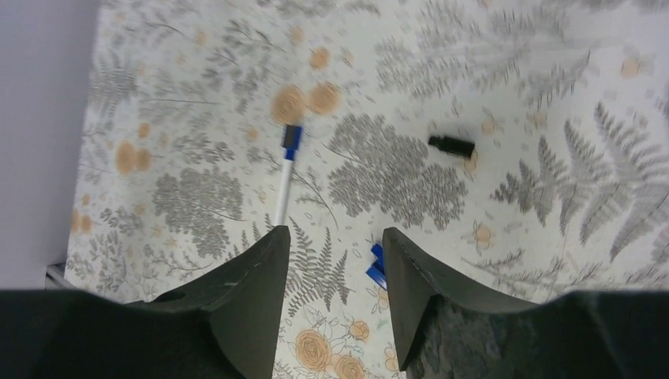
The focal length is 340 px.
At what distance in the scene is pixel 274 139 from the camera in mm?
345

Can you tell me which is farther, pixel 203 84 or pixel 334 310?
pixel 203 84

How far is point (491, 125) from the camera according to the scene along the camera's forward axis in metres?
0.251

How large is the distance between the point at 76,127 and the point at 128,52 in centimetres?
19.1

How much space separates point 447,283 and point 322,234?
23.9 centimetres

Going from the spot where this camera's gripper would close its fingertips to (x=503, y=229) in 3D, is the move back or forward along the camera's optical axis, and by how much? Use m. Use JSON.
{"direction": "forward", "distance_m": 0.099}

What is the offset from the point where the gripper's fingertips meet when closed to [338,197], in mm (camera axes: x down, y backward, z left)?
(-14, -162, -2)

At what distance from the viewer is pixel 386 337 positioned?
0.291m

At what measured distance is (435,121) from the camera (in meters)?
0.270

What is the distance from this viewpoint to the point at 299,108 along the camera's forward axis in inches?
13.04

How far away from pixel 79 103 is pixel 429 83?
1.872ft

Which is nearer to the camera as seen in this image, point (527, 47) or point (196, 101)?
point (527, 47)

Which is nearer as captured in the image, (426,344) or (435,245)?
(426,344)

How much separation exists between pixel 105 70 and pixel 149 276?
306 mm

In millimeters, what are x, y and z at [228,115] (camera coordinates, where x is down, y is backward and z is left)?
(-86, -376, 121)

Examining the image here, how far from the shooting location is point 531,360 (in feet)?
0.137

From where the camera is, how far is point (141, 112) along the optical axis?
0.450m

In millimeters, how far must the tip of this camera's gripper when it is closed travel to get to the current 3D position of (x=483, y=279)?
159

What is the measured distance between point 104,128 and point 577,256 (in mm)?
583

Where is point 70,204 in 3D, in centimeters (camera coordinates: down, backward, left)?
(2.0, -58.1, 46.0)

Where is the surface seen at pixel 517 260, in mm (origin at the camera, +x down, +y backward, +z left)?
(48, -244, -129)

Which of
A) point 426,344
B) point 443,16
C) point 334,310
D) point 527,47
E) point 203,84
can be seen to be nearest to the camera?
point 426,344

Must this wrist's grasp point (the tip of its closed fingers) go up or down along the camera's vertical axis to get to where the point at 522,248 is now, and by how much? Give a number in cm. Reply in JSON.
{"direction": "down", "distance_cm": 2.1}

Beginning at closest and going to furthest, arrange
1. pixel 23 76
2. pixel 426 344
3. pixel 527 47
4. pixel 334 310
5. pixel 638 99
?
pixel 426 344, pixel 638 99, pixel 527 47, pixel 334 310, pixel 23 76

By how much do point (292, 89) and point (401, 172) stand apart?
13.9cm

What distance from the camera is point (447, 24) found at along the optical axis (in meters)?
0.266

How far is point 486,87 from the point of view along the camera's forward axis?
25.3 cm
